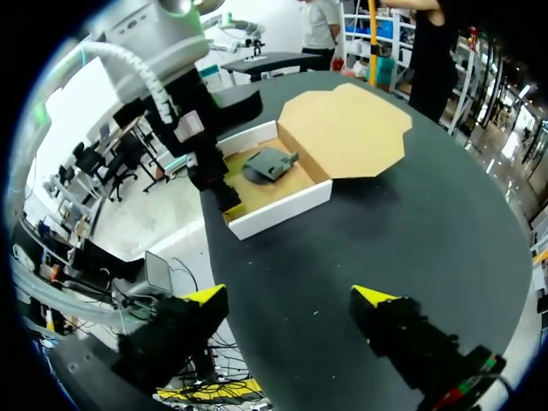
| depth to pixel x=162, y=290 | 79.0 centimetres |
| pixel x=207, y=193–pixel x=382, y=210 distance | 29.6 centimetres |
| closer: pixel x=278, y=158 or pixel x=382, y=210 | pixel x=382, y=210 |
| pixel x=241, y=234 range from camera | 23.3 centimetres |
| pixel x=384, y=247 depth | 21.2 centimetres |
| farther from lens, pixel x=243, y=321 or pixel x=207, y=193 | pixel x=207, y=193 |
